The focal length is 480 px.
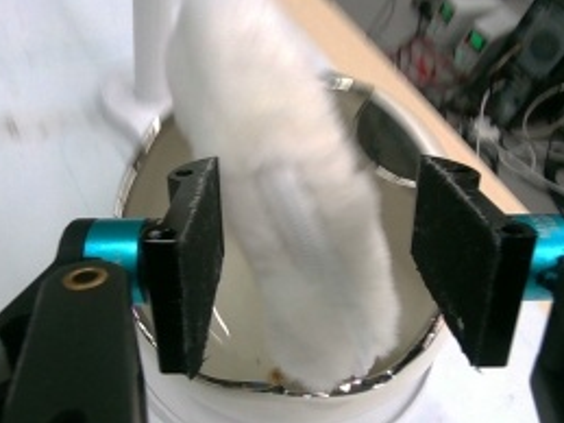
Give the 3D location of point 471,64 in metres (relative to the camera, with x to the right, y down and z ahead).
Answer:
(0.599, -0.465, 1.504)

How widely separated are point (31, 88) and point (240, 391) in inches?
9.75

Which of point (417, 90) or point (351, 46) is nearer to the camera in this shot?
point (351, 46)

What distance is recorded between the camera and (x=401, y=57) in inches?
63.72

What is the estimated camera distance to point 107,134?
286 mm

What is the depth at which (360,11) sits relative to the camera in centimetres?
176.6

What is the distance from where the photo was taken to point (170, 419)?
7.99 inches

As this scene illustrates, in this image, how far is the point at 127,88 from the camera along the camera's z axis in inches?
11.56

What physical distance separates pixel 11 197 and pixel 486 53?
58.72 inches

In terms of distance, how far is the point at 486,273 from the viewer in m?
0.082

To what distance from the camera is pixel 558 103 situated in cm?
138.9

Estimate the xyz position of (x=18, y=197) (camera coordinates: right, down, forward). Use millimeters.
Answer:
(-139, -7, 249)

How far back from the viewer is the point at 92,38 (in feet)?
1.091

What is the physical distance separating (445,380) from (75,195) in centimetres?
22.0

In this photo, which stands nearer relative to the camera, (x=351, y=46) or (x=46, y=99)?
(x=46, y=99)

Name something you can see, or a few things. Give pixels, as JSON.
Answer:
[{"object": "white fluffy cloth", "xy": [288, 232]}]

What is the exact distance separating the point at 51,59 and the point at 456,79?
145.1 cm
